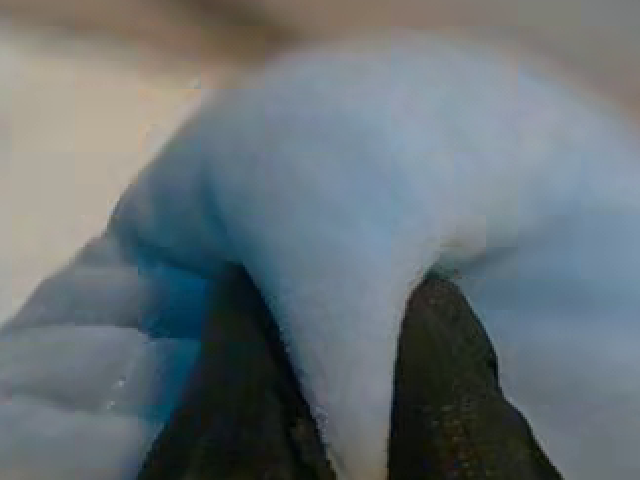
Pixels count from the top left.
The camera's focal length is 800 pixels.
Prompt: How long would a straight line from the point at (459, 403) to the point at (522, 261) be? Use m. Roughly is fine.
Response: 0.04

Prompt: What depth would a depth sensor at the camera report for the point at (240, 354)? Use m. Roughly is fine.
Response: 0.07

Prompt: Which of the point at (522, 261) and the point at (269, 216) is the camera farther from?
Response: point at (522, 261)

